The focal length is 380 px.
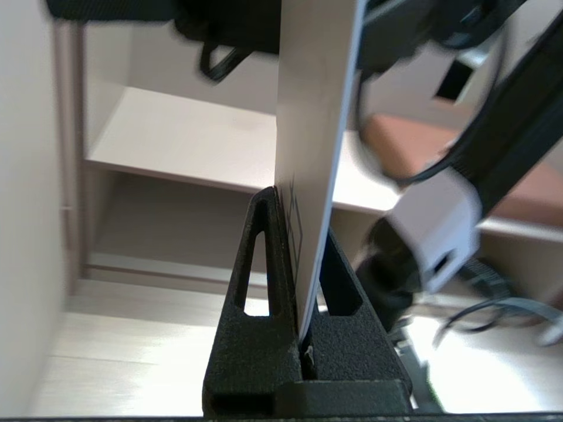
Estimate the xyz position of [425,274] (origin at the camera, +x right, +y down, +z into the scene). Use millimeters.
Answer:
(166, 74, 460)

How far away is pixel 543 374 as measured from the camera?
1.408 m

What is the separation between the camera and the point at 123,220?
114.4 cm

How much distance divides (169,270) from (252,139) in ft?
1.495

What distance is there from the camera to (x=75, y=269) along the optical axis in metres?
0.910

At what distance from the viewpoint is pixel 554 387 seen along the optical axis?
4.519 feet

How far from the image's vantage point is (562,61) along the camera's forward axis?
370 mm

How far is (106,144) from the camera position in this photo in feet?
2.931

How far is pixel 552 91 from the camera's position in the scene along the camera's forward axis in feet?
1.230

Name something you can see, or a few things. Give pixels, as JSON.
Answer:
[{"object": "sign", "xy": [314, 116]}]

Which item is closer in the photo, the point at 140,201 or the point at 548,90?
the point at 548,90

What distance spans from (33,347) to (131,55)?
84.8cm

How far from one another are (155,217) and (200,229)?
0.150 m

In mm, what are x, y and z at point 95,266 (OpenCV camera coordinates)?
(-504, 151, 990)

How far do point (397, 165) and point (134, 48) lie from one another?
0.862 m

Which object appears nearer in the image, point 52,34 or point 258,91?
point 52,34

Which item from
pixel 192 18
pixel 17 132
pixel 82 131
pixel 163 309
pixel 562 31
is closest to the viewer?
pixel 192 18

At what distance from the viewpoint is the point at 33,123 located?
574 mm
